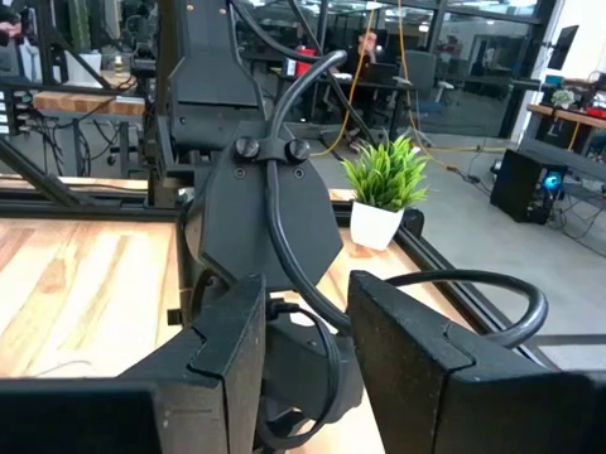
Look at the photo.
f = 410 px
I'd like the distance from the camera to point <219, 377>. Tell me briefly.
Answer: I'd estimate 5.7 cm.
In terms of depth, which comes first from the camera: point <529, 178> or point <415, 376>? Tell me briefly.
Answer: Point <415, 376> is nearer the lens.
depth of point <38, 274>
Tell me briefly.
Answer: 46.2 cm or so.
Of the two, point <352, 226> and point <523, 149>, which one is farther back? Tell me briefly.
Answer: That's point <523, 149>.
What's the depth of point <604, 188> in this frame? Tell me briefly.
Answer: Around 327.7 cm.
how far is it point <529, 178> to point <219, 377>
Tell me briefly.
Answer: ~365.3 cm
